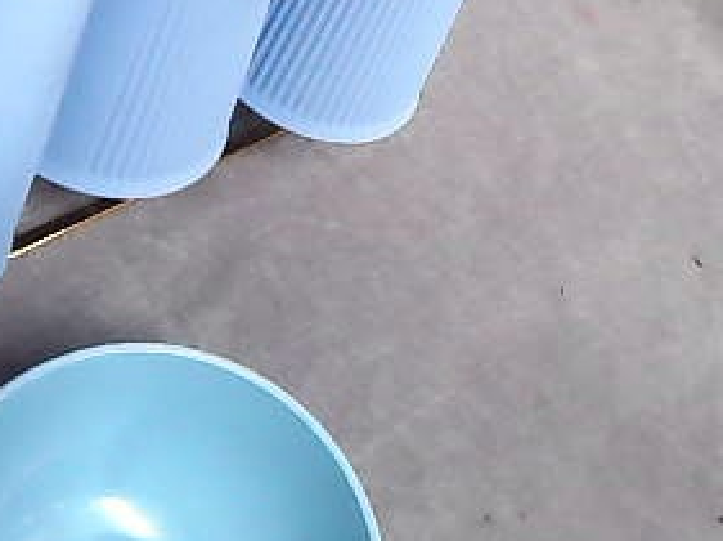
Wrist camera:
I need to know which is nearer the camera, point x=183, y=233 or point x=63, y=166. Point x=63, y=166 is closer to the camera.
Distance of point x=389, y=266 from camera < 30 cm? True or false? false
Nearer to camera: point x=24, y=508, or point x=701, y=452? Point x=24, y=508, it seems.
